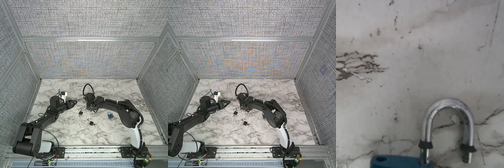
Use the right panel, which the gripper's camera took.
Along the camera's viewing axis, the spot at <498, 157> is 9.7 centimeters out.
The camera's distance to the spot at <379, 47> comes out to 9.4 centimeters.
The distance separating the spot at <379, 47> and the spot at <491, 9> is roughly 7.0 centimeters.
distance from the spot at <402, 111> to the spot at <498, 157> is roughly 6.5 centimeters
The scene depth at the spot at <399, 111> is 9.5 centimeters.
The camera's distance to the spot at <394, 148> comes out to 9.4 centimeters.
The spot at <491, 9> sits 9.7 centimeters from the camera.
